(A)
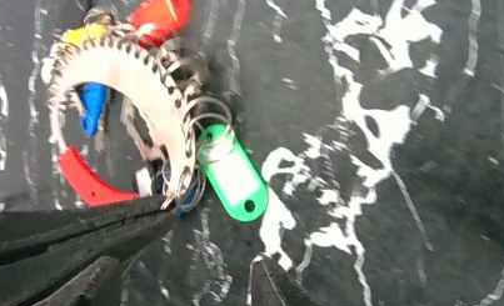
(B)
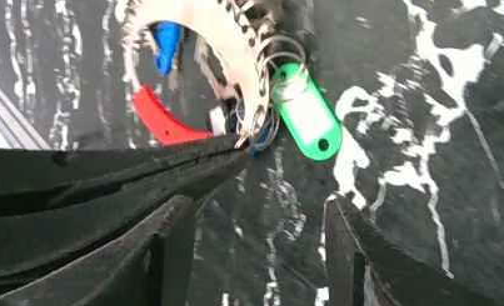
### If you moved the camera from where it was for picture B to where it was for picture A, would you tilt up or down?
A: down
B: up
B

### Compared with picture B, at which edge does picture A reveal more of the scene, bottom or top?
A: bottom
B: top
B

